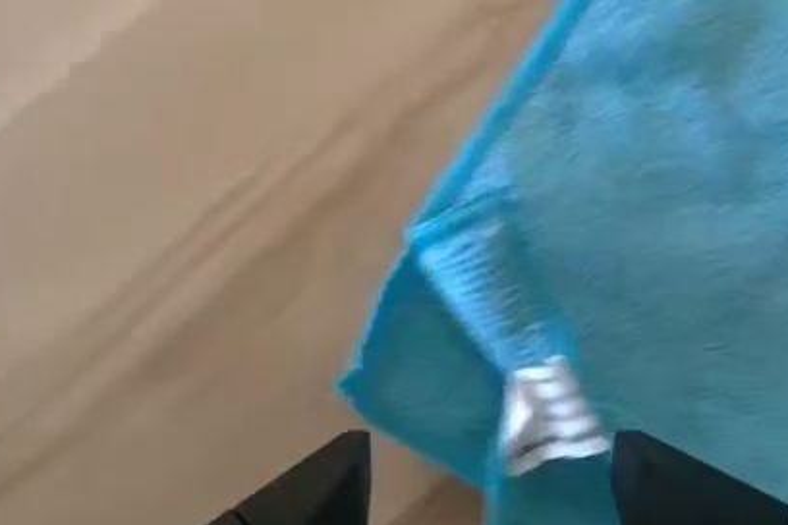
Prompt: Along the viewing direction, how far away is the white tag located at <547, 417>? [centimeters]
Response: 12.8 centimeters

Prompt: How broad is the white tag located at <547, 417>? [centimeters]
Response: 1.8 centimeters

